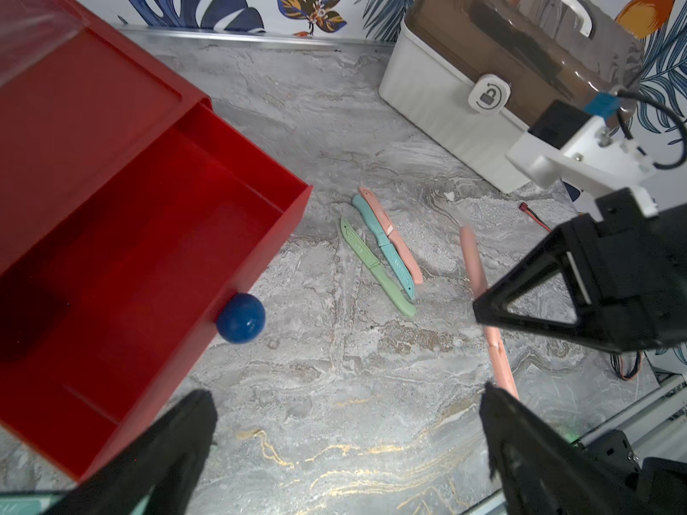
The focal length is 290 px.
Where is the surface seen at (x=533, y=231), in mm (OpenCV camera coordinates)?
(362, -48, 538)

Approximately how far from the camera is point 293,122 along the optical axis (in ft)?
1.53

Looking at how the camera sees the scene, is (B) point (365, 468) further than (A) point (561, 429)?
No

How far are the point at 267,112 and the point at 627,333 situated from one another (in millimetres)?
484

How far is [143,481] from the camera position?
7.0 centimetres

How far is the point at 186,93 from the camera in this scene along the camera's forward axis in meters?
0.19

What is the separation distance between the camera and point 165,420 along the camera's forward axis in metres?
0.08

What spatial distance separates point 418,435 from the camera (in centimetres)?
38.4

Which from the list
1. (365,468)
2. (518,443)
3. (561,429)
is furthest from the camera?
(561,429)

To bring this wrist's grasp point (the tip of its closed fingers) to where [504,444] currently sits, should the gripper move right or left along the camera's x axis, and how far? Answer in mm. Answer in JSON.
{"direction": "right", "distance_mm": 45}

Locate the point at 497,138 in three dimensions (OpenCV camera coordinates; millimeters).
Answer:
(248, -181, 452)

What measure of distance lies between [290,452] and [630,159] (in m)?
0.40

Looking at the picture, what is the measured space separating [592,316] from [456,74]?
382mm

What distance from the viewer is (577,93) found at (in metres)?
0.36

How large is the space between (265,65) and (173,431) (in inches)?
21.44

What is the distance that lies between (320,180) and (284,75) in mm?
197

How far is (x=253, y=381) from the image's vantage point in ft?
1.16

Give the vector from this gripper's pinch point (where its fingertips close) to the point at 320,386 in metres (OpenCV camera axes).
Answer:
(-0.031, 0.104, 0.272)

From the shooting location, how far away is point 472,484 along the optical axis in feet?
1.26

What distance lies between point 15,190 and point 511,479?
0.803 ft

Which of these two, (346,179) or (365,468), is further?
(346,179)

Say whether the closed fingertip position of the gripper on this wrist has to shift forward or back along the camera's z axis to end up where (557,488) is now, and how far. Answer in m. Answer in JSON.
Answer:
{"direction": "back", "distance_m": 0.032}

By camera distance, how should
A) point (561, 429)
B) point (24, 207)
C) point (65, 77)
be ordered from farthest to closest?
point (561, 429) > point (65, 77) > point (24, 207)

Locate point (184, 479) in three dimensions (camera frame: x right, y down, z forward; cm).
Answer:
(-4.5, 5.9, 8.6)

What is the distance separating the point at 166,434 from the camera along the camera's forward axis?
0.08 m

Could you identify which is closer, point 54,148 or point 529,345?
point 54,148

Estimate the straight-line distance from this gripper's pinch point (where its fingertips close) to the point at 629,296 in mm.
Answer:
149
